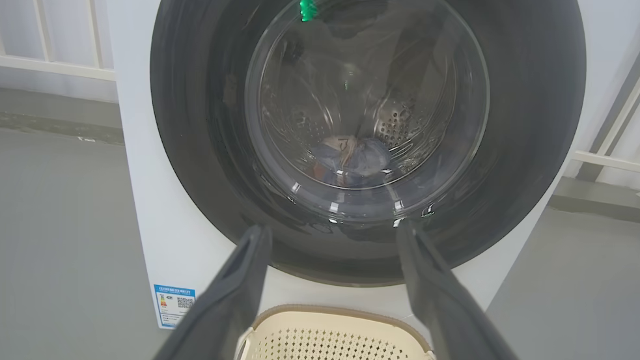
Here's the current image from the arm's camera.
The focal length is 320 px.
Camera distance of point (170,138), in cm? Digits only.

38

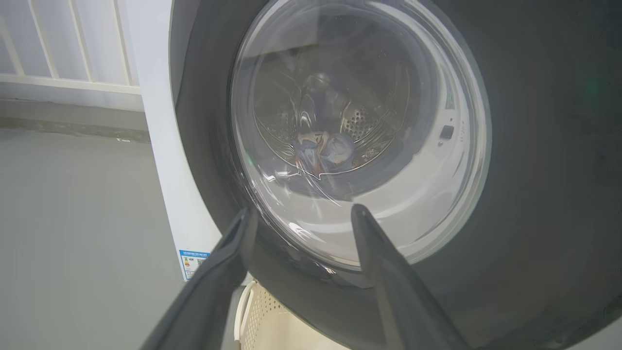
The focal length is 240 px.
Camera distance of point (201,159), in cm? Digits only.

36

